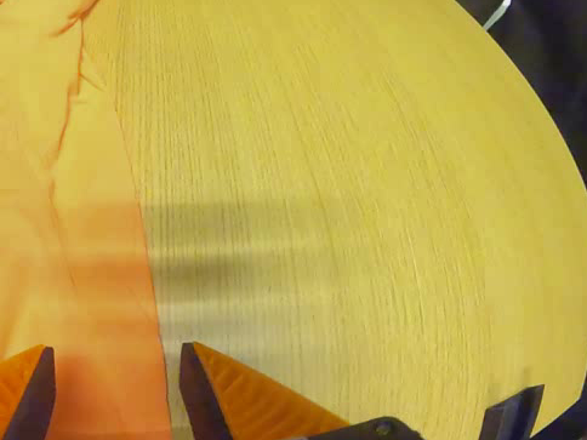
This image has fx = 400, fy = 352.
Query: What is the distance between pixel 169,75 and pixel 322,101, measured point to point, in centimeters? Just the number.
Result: 11
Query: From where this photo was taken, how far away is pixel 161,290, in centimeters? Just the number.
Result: 18
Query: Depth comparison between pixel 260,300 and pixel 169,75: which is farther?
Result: pixel 169,75
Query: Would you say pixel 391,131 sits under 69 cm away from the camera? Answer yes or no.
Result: Yes
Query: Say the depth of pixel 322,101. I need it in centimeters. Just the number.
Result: 28
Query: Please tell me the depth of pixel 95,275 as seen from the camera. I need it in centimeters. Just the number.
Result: 17
